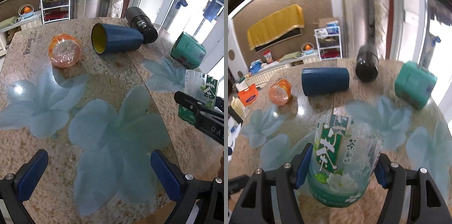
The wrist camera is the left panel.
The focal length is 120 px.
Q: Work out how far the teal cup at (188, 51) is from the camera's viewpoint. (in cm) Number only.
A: 27
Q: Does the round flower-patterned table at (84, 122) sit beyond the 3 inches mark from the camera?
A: yes
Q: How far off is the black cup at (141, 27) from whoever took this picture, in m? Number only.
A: 0.29
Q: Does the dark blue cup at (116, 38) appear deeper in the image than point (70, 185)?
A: yes
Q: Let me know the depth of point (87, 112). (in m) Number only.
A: 0.20
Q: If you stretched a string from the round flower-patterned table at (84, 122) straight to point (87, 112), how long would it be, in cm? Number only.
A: 2
